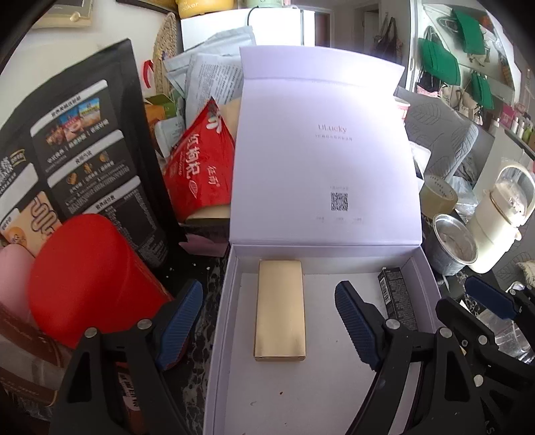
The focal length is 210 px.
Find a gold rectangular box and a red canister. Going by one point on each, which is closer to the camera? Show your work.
Gold rectangular box: pixel (279, 337), depth ~ 15.7 cm
Red canister: pixel (125, 292), depth ~ 10.1 cm
Compare the depths: 10.1 < 15.7
Answer: red canister
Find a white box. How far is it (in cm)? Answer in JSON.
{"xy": [288, 169], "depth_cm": 20.9}
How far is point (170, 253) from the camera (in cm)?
24.1
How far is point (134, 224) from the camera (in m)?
0.18
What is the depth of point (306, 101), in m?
0.22
